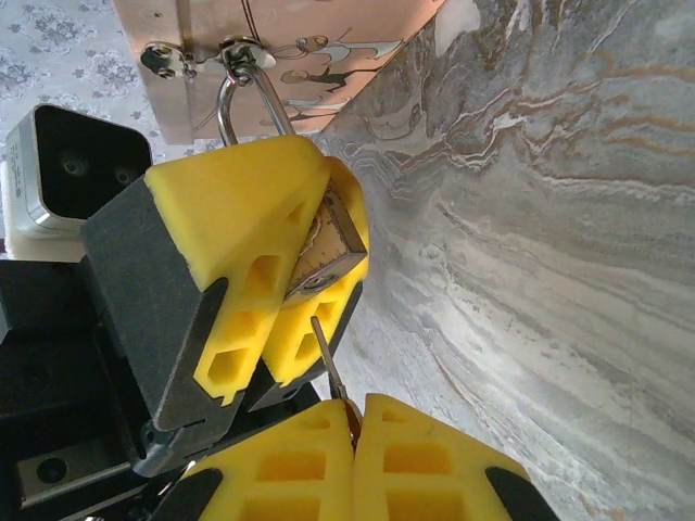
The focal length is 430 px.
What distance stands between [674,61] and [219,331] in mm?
96

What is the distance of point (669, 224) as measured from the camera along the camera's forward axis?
0.070m

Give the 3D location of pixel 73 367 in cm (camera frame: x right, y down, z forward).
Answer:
(-7.3, 2.8, 11.1)

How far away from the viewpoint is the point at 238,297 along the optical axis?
9.3cm

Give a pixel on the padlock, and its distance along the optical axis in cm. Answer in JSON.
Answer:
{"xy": [327, 244], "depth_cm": 10.0}

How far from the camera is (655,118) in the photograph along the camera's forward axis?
70 millimetres

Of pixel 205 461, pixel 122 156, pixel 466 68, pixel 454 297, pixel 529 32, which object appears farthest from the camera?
pixel 122 156

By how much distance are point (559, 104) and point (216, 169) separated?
75 millimetres

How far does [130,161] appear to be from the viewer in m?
0.162

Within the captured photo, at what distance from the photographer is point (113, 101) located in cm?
59.6

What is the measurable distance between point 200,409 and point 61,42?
0.679m

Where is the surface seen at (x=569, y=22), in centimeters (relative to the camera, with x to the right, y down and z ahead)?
(4.3, -4.7, 8.2)

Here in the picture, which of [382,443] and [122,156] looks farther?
[122,156]

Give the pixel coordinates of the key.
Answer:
(327, 359)

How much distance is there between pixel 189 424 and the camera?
101 mm

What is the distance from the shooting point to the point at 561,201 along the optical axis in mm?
90

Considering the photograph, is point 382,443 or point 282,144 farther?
point 282,144

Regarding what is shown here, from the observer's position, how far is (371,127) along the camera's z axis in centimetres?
17.8

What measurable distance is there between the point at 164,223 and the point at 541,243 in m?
0.085
